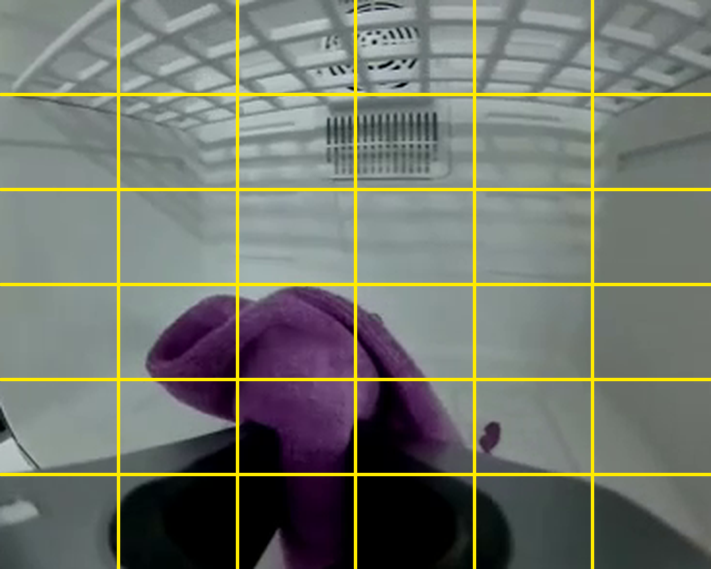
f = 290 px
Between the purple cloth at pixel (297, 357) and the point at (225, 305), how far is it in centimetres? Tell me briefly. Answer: About 3.5 cm apart.
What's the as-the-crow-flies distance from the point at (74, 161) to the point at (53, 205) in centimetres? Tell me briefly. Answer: About 3.3 cm.
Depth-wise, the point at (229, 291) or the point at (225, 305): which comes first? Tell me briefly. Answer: The point at (225, 305), I think.
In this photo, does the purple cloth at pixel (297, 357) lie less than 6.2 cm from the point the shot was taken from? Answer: no
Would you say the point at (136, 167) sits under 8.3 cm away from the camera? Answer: no
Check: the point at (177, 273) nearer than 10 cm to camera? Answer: no
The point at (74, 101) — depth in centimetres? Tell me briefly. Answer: 11.4 cm or so.
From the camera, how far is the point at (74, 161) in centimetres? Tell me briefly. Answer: 12.8 cm from the camera.
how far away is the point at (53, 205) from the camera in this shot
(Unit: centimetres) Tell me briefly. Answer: It's 11.9 cm away.
